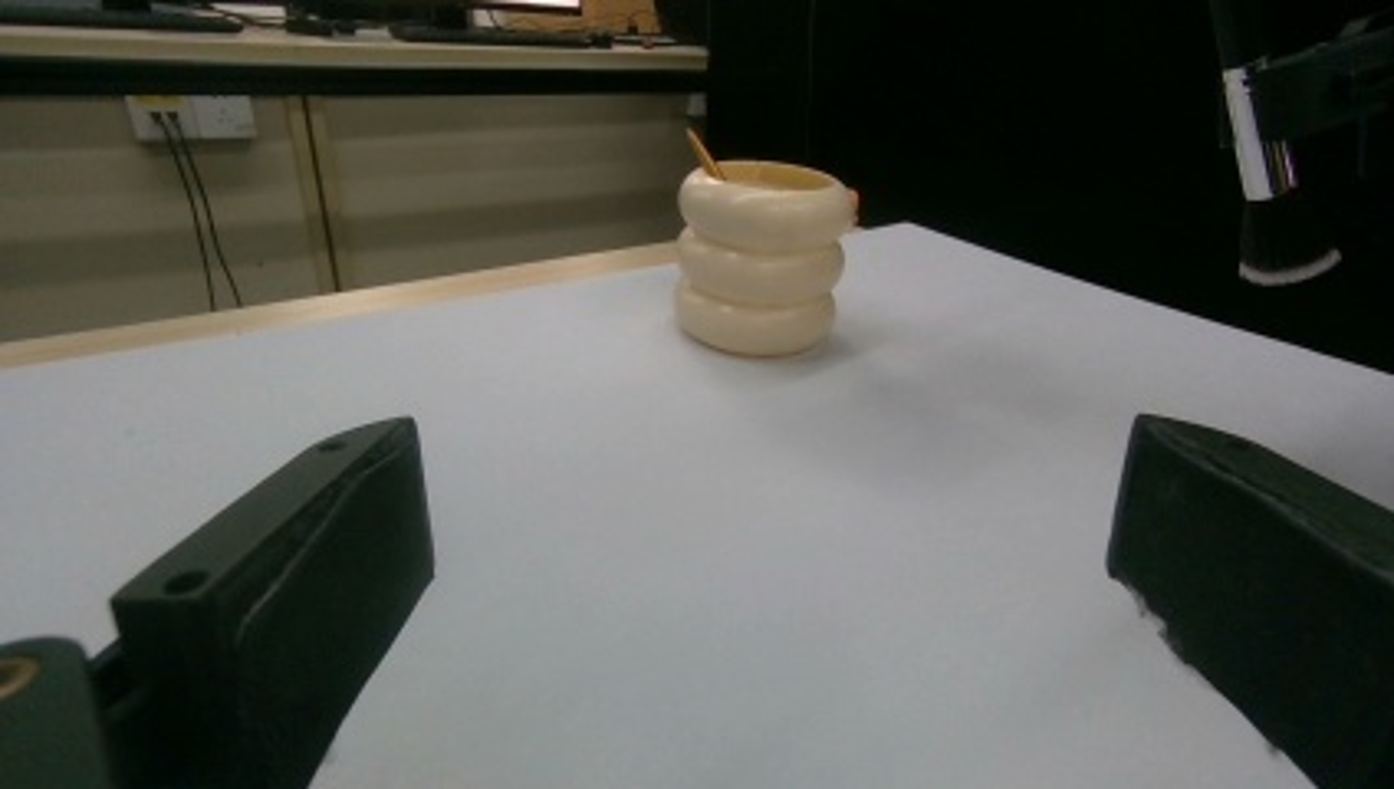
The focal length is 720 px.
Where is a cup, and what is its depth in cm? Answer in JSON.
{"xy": [770, 215], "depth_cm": 38.6}
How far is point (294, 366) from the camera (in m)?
0.380
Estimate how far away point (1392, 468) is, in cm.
36.9
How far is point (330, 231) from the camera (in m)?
1.456
